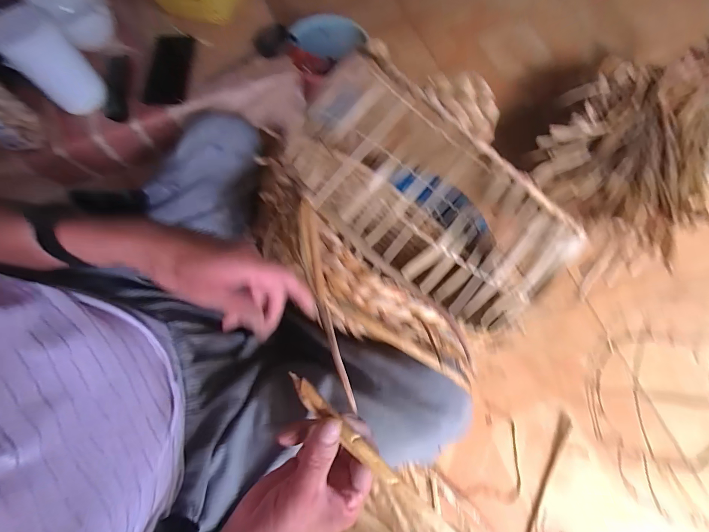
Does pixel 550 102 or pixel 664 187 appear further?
pixel 550 102

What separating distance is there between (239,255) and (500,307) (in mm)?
363

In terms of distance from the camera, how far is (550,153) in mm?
804

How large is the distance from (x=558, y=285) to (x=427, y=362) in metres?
0.639

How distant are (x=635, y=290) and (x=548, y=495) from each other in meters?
0.582

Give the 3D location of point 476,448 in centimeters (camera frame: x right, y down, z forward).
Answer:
(30.3, 45.6, 82.1)

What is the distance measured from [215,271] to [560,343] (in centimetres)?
87.9

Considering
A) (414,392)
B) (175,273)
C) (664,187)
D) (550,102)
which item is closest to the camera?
(175,273)

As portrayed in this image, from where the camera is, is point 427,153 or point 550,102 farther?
point 550,102

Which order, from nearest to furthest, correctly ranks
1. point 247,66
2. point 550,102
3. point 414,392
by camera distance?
point 414,392 < point 247,66 < point 550,102

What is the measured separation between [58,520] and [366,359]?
29.4 cm

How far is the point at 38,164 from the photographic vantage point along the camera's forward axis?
576 millimetres

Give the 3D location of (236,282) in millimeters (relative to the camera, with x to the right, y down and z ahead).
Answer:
(-110, 16, 306)

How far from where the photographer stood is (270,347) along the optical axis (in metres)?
0.495

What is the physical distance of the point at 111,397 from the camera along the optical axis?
0.289 m

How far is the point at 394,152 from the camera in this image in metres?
0.849

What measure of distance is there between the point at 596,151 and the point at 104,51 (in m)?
1.098

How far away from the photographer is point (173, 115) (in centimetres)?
59.6

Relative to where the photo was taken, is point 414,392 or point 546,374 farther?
point 546,374

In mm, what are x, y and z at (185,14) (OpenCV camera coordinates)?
(-329, -489, 642)

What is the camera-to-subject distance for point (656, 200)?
71.5 centimetres

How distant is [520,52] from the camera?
4.106 feet

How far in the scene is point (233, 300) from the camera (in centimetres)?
31.3
